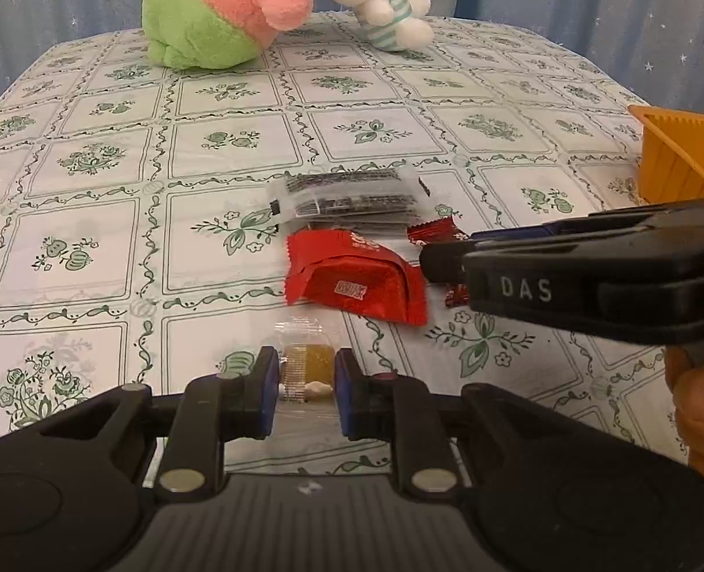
- further back: the point at (615,155) or the point at (25,361): the point at (615,155)
- shallower of the point at (370,397) and the point at (384,324): the point at (370,397)
- estimated depth of the point at (483,408): 3.5 inches
